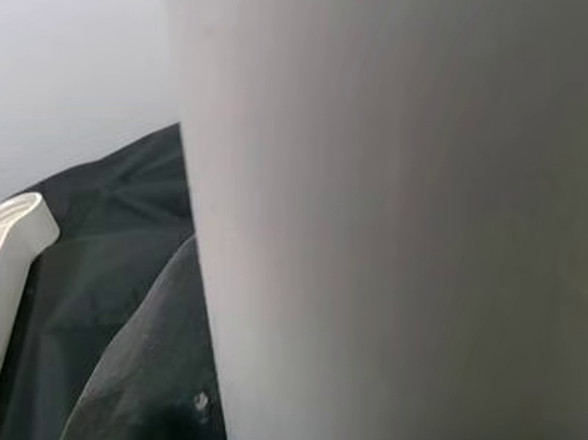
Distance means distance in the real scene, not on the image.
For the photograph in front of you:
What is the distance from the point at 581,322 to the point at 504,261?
11 millimetres

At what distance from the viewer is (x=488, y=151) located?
0.149 feet

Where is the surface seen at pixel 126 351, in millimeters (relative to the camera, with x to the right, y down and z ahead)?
(-18, 14, 66)

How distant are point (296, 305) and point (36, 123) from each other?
59.4 centimetres

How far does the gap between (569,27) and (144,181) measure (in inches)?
19.59

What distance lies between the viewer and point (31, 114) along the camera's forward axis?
1.907ft

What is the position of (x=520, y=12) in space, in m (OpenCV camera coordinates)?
(0.016, -0.015, 0.040)

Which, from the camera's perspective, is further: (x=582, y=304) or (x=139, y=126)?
(x=139, y=126)

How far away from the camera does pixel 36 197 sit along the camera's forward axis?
19.62 inches

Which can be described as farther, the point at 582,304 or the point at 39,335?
the point at 39,335

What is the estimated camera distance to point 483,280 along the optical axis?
5.1 cm

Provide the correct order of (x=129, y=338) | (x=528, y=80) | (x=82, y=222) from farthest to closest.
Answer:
(x=82, y=222)
(x=129, y=338)
(x=528, y=80)

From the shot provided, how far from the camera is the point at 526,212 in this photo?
0.157ft

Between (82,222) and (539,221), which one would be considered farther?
(82,222)

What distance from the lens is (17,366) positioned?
33.2 cm

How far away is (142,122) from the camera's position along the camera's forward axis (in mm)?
609

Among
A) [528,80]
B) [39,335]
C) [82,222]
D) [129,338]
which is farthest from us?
[82,222]

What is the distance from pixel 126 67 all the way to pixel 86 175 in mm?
112

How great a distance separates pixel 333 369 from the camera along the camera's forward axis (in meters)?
0.058

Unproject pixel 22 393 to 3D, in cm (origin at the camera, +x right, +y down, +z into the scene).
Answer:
(-13.2, 8.3, 30.8)

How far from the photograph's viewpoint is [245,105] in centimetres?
5.0

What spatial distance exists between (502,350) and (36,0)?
0.586 meters
